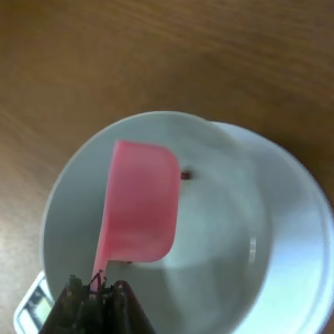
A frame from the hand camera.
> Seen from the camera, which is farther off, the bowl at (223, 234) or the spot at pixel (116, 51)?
spot at pixel (116, 51)
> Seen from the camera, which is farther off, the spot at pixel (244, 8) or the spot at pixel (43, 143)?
spot at pixel (43, 143)
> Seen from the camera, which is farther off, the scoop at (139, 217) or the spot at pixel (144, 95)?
spot at pixel (144, 95)
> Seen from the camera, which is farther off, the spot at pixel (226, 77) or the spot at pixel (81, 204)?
spot at pixel (226, 77)
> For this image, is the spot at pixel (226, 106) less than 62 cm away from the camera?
yes
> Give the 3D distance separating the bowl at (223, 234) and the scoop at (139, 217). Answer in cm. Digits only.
9.8
